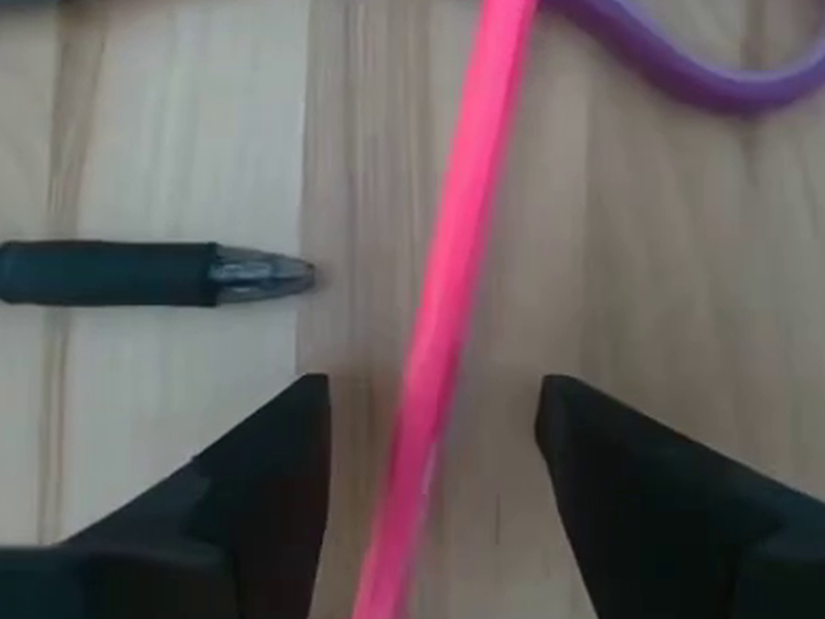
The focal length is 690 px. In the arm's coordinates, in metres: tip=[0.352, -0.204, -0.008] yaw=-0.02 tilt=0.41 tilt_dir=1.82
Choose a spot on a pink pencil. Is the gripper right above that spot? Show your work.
Pink pencil: at (459, 261)
Where the gripper would land: (441, 407)
Gap right in the picture ≈ 0.004 m
Gap up in the picture ≈ 0.023 m
Picture right, in the arm's axes = (cos(yaw), sin(yaw)) = (cos(-0.02), sin(-0.02)) = (1.000, -0.020)
Picture up, in the arm's axes = (-sin(yaw), cos(yaw)) = (0.020, 1.000)
Move = gap right * picture right + gap up * picture up = 0.004 * (1.000, -0.020) + 0.023 * (0.020, 1.000) = (0.004, 0.023) m
Goal = tip + move = (0.352, -0.204) + (0.004, 0.023) = (0.356, -0.181) m
Length of the move = sqrt(0.004^2 + 0.023^2) = 0.023 m
Lined up (within 0.02 m)? 0.023 >= 0.02, so no
